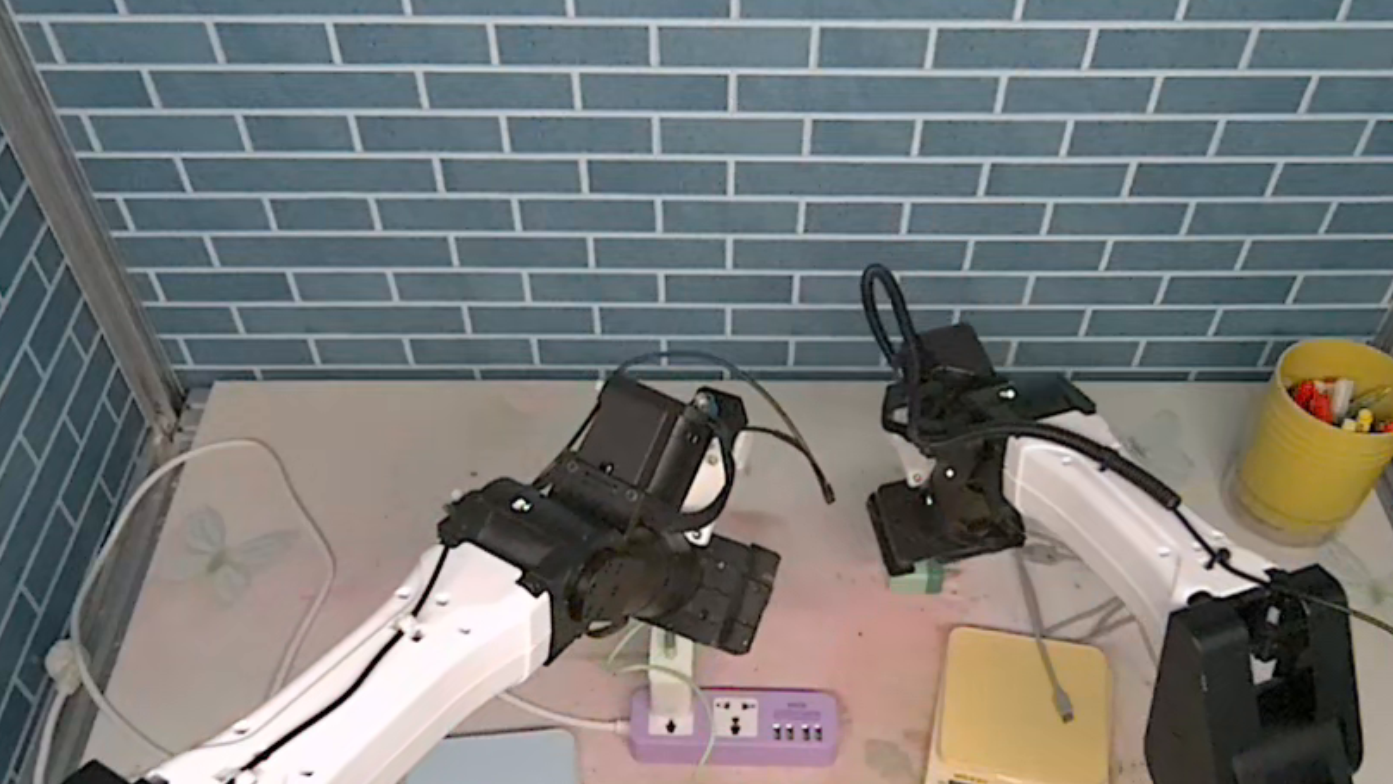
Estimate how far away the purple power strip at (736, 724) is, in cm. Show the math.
Endpoints: (628, 724), (843, 724)
Real span: about 16.5 cm
Apparent span = 843 - 628 = 215 px
Focal length: about 1270 px
Depth = focal length * real span / apparent span = 1270 * 16.5 / 215 = 97.5 cm
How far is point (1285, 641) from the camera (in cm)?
67.7
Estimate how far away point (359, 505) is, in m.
1.143
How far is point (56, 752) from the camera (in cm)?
100.5
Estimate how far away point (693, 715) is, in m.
0.974
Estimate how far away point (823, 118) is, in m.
1.038
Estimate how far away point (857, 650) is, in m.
1.064
